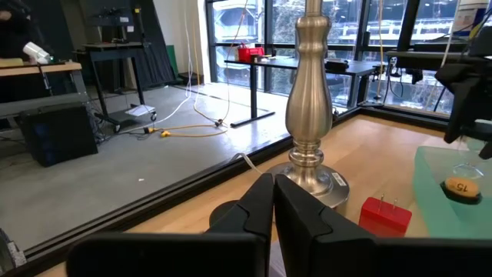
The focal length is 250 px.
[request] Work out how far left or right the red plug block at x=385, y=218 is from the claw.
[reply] 13.5 centimeters right, approximately.
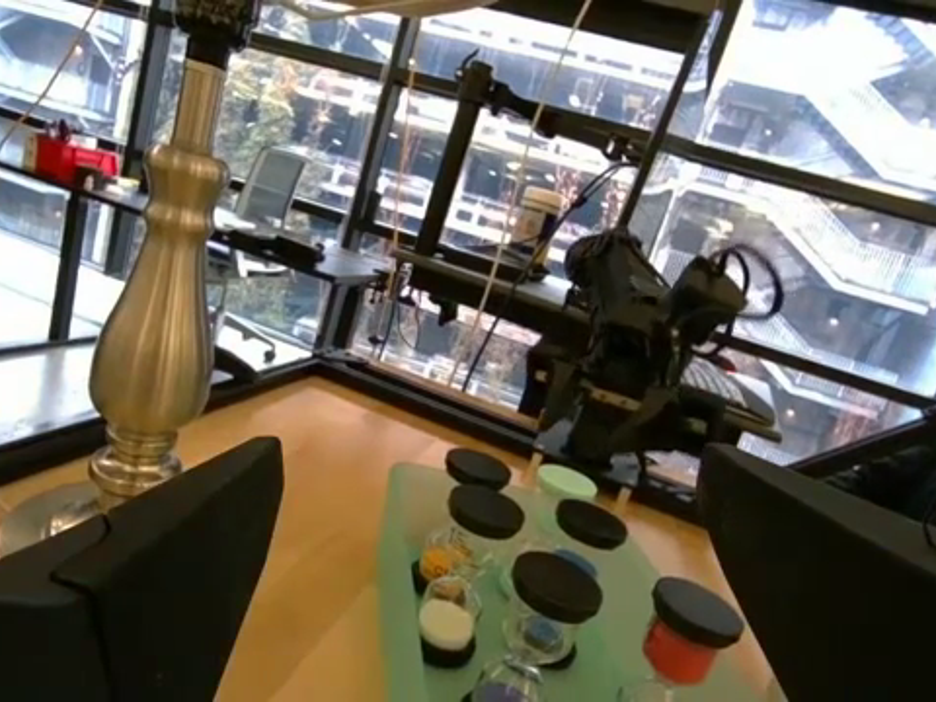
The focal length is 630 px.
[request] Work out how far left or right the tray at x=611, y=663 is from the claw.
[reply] 11.3 centimeters right, approximately.
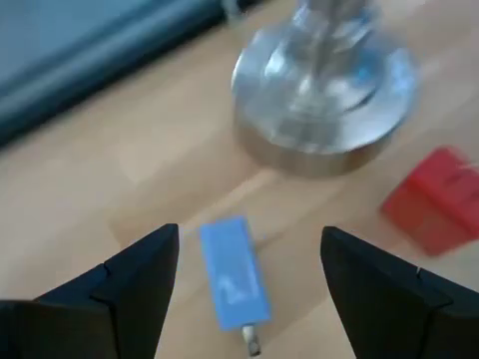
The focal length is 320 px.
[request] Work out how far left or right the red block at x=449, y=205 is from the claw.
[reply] 10.5 centimeters right, approximately.
